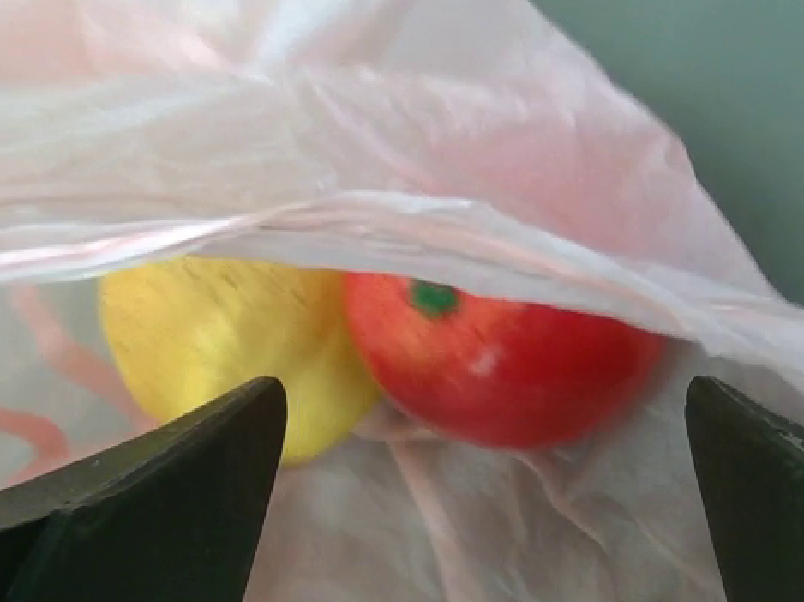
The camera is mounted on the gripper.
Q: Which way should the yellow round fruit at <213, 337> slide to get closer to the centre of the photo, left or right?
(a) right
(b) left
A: (a)
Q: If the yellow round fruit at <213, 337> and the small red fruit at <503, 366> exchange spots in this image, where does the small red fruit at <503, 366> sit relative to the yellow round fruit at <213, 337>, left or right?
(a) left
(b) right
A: (a)
